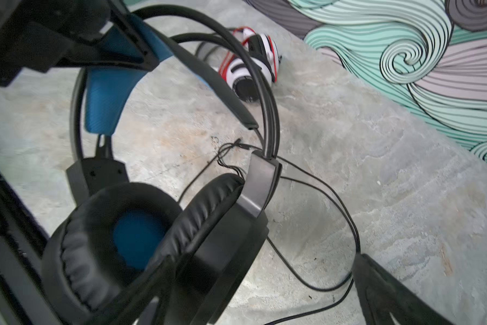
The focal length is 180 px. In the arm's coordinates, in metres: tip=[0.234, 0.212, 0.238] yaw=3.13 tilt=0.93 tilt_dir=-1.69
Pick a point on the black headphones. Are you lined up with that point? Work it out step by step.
Black headphones: at (208, 238)
Going straight down, the gripper lands at: (256, 262)
Error right in the picture ≈ -0.029 m
Error up in the picture ≈ 0.012 m
Picture right, in the arm's axes = (cos(yaw), sin(yaw)) = (cos(3.13), sin(3.13)) = (-1.000, 0.012)
Picture up, in the arm's axes = (-sin(yaw), cos(yaw)) = (-0.012, -1.000)
Move = error right × picture right + error up × picture up = -0.029 × (-1.000, 0.012) + 0.012 × (-0.012, -1.000) = (0.029, -0.012) m
Goal = tip + move = (0.234, 0.212) + (0.029, -0.012) = (0.263, 0.200) m
Length of the move = √(0.029² + (-0.012)²) = 0.031 m
Lined up (within 0.02 m)? 0.031 ≥ 0.02, so no
